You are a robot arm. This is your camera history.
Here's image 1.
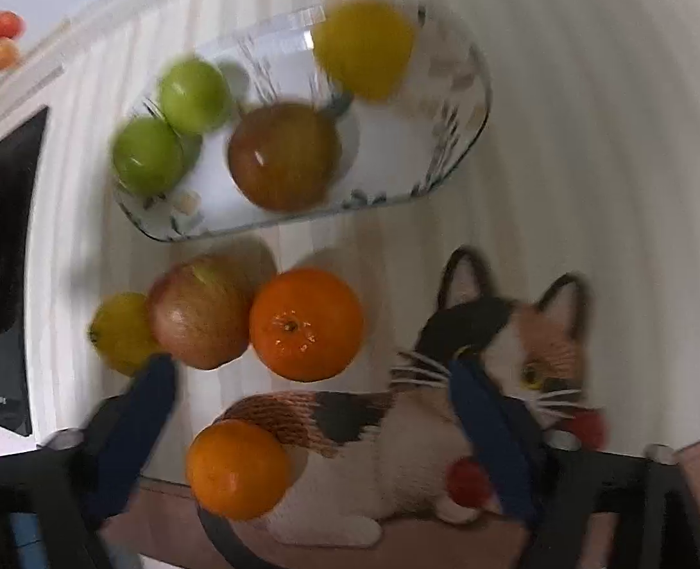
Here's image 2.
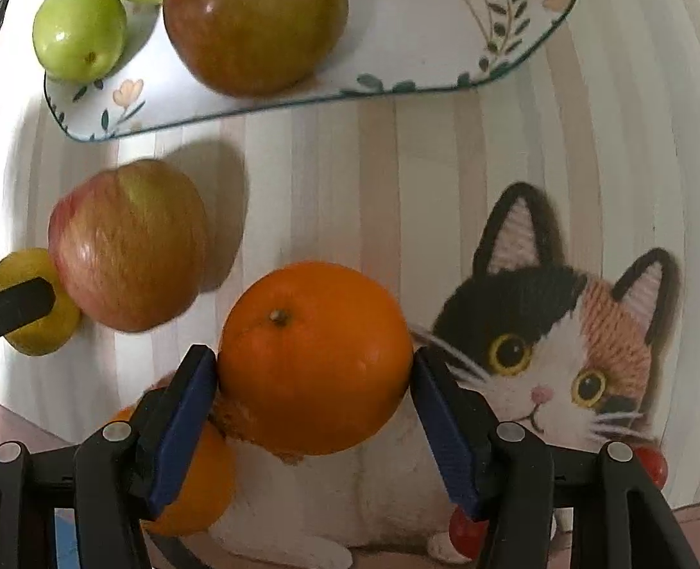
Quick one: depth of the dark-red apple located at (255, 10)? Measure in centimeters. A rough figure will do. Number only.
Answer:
9
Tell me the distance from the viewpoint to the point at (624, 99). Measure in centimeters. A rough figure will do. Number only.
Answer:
12
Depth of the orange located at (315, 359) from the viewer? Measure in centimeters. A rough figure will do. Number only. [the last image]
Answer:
10
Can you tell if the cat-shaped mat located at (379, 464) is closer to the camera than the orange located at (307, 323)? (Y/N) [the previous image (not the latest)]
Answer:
N
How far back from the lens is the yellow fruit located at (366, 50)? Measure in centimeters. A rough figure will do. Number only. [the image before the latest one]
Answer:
19
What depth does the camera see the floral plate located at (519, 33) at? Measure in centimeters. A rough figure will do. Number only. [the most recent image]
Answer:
11
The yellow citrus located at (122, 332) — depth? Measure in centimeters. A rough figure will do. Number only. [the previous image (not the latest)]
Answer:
22
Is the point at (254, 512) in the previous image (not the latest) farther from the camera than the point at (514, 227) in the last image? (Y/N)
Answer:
Y
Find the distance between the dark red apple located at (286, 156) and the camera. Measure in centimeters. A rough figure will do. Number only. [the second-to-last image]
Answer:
19
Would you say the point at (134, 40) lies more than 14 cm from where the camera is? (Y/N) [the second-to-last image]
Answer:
Y
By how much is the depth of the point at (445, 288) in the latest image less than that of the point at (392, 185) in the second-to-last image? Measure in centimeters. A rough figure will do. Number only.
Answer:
7
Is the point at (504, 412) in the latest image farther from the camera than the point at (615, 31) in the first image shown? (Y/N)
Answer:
N
